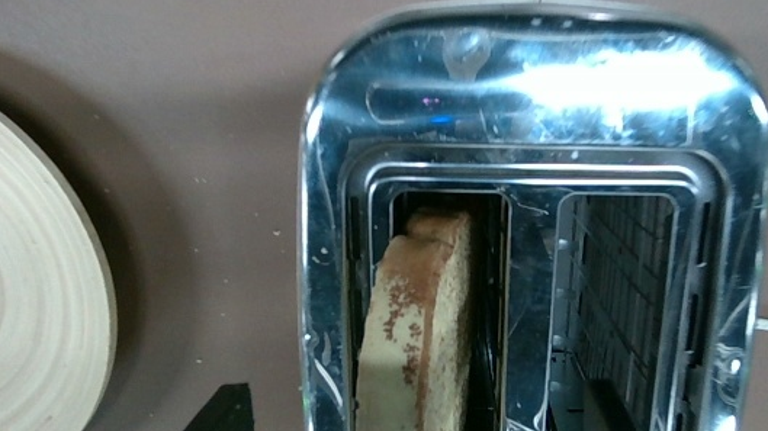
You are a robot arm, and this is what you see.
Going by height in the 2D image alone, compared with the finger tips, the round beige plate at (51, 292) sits higher.
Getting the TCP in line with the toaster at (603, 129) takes 5.4 centimeters right and 7.6 centimeters up.
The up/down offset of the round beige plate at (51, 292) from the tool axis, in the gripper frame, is 2.7 centimeters down.
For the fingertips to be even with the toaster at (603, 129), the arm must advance 1.1 centimeters.
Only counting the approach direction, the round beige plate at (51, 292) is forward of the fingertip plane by 18.2 centimeters.
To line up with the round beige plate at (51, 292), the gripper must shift left.
